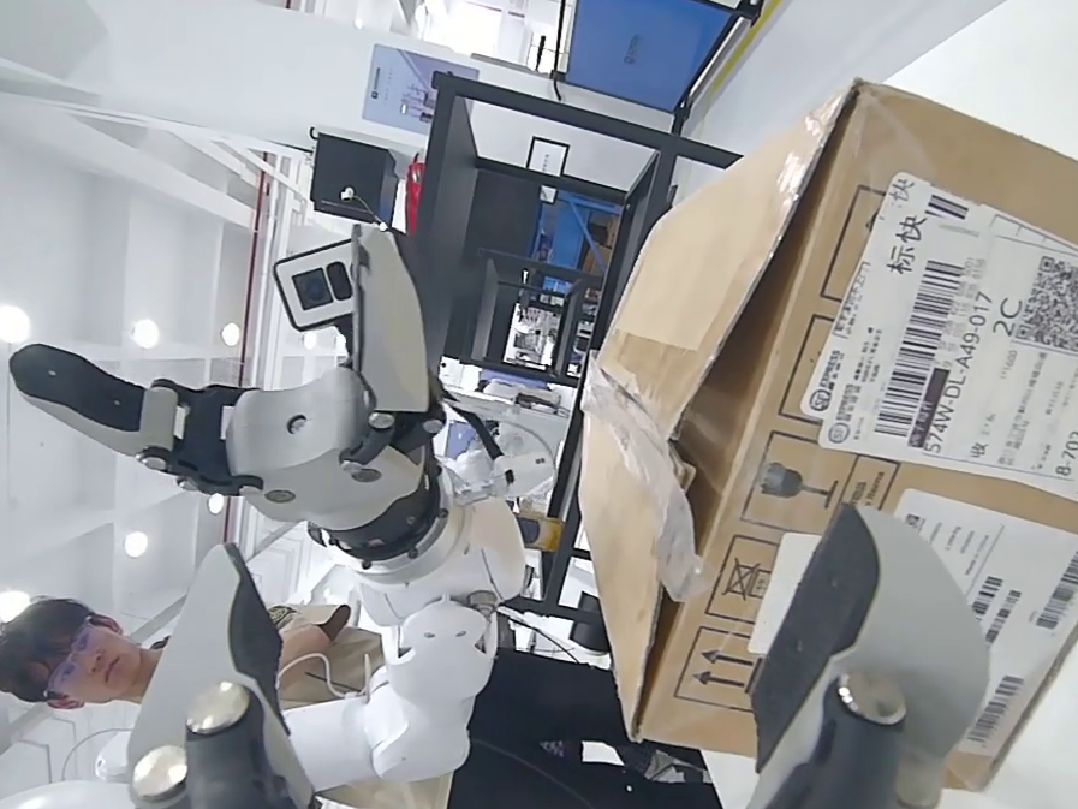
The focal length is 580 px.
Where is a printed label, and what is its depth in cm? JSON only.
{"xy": [990, 348], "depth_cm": 18.7}
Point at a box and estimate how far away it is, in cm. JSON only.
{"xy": [916, 313], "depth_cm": 18.4}
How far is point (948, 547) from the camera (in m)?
0.210
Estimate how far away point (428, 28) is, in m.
4.594
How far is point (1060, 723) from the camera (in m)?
0.222
